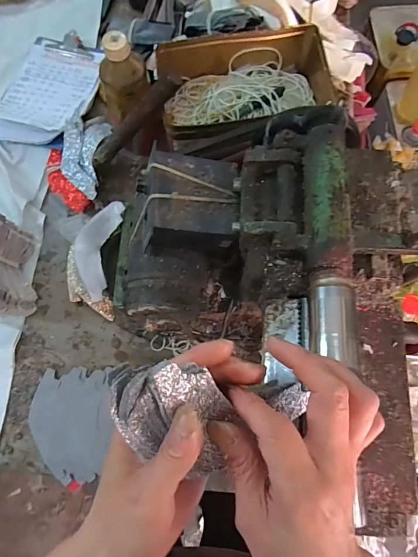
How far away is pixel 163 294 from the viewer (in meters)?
0.392

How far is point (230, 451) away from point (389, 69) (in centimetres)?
125.7

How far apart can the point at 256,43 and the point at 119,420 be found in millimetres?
548

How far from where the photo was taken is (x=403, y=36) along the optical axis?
1.051 meters

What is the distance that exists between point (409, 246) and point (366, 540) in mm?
1154

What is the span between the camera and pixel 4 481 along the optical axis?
1123mm

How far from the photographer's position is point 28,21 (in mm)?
688

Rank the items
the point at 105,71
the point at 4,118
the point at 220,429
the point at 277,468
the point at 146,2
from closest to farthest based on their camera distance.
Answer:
1. the point at 277,468
2. the point at 220,429
3. the point at 105,71
4. the point at 4,118
5. the point at 146,2

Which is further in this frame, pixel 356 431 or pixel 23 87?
pixel 23 87

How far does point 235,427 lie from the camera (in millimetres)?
211

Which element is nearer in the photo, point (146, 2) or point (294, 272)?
point (294, 272)

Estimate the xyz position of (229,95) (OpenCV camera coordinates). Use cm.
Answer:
(2.8, -25.3, 51.7)

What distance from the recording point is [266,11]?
559 mm

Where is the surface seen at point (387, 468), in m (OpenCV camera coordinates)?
(0.141, 0.150, 0.297)

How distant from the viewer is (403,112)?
106.4 centimetres

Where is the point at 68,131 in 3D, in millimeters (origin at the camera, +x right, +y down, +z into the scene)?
(-218, -228, 579)

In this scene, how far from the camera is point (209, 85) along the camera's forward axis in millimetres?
539

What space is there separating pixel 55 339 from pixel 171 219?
0.301 m

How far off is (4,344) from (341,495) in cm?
49.7

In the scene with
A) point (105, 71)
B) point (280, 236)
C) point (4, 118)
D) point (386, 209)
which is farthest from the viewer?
point (4, 118)

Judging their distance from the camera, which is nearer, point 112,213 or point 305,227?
point 305,227

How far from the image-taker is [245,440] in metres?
0.209

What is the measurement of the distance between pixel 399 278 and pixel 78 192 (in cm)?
46.2
